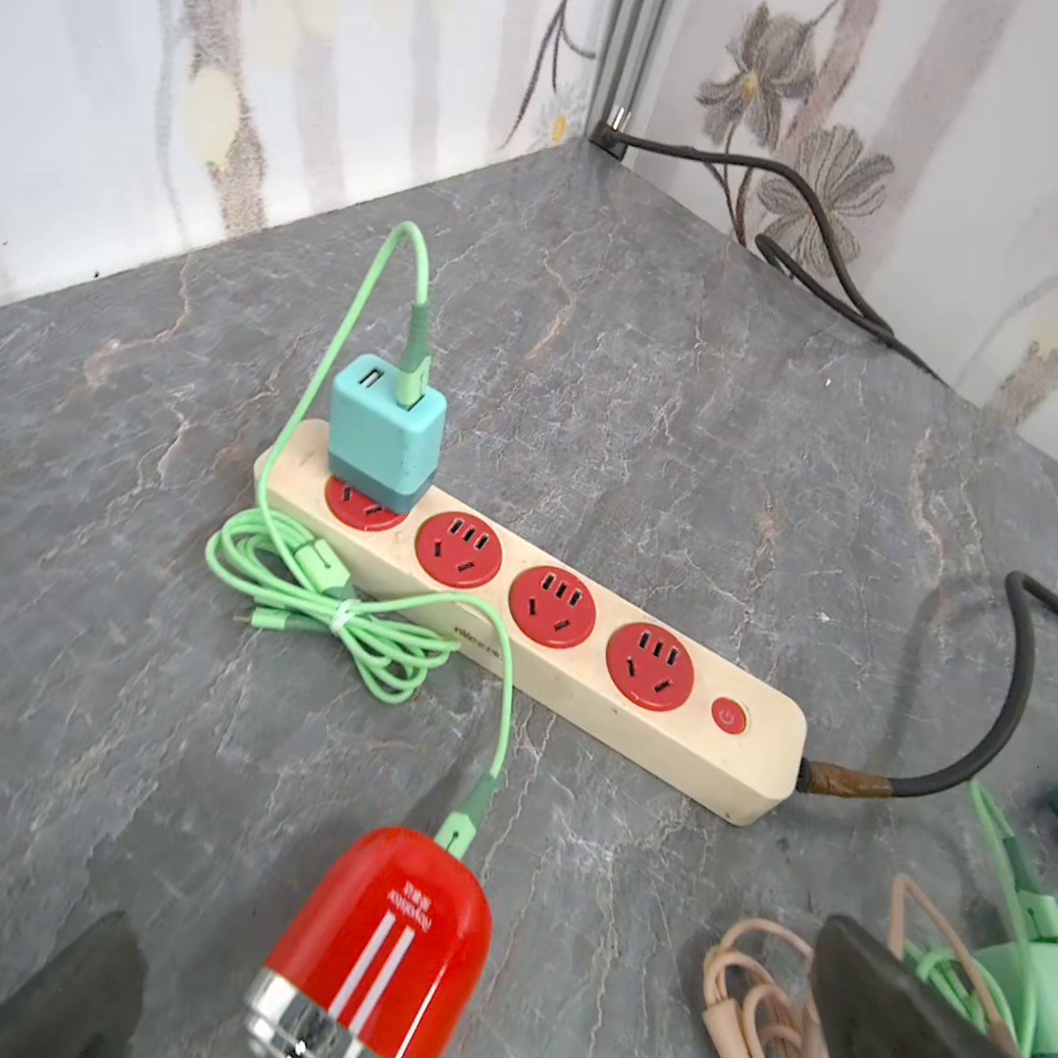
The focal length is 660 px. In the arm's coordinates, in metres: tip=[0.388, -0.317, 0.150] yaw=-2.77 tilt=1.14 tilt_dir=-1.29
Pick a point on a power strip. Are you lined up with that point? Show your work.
Power strip: at (757, 757)
Where the gripper would land if it went straight down: (402, 1032)
Gap right in the image ≈ 0.128 m
Gap up in the image ≈ 0.085 m
Image right, in the arm's axes = (cos(yaw), sin(yaw)) = (cos(-2.77), sin(-2.77)) = (-0.932, -0.363)
Image up, in the arm's axes = (-sin(yaw), cos(yaw)) = (0.363, -0.932)
Move = gap right · image right + gap up · image up = 0.128 · (-0.932, -0.363) + 0.085 · (0.363, -0.932) = (-0.088, -0.126) m
Target = tip + move = (0.388, -0.317) + (-0.088, -0.126) = (0.300, -0.443) m
Length of the move = √((-0.088)² + (-0.126)²) = 0.154 m
Lined up (within 0.02 m)? 0.154 ≥ 0.02, so no
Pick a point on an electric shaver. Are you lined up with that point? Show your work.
Electric shaver: at (379, 978)
Where the gripper would land if it went straight down: (402, 1032)
Gap right in the image ≈ -0.007 m
Gap up in the image ≈ 0.012 m
Image right, in the arm's axes = (cos(yaw), sin(yaw)) = (cos(-2.77), sin(-2.77)) = (-0.932, -0.363)
Image up, in the arm's axes = (-sin(yaw), cos(yaw)) = (0.363, -0.932)
Move = gap right · image right + gap up · image up = -0.007 · (-0.932, -0.363) + 0.012 · (0.363, -0.932) = (0.011, -0.009) m
Target = tip + move = (0.388, -0.317) + (0.011, -0.009) = (0.399, -0.326) m
Length of the move = √(0.011² + (-0.009)²) = 0.014 m
Lined up (within 0.02 m)? 0.014 < 0.02, so yes
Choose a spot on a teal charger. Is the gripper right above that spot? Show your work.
Teal charger: at (384, 433)
Where the gripper would land if it went straight down: (402, 1032)
Gap right in the image ≈ -0.023 m
Gap up in the image ≈ 0.171 m
Image right, in the arm's axes = (cos(yaw), sin(yaw)) = (cos(-2.77), sin(-2.77)) = (-0.932, -0.363)
Image up, in the arm's axes = (-sin(yaw), cos(yaw)) = (0.363, -0.932)
Move = gap right · image right + gap up · image up = -0.023 · (-0.932, -0.363) + 0.171 · (0.363, -0.932) = (0.084, -0.151) m
Target = tip + move = (0.388, -0.317) + (0.084, -0.151) = (0.472, -0.468) m
Length of the move = √(0.084² + (-0.151)²) = 0.173 m
Lined up (within 0.02 m)? 0.173 ≥ 0.02, so no
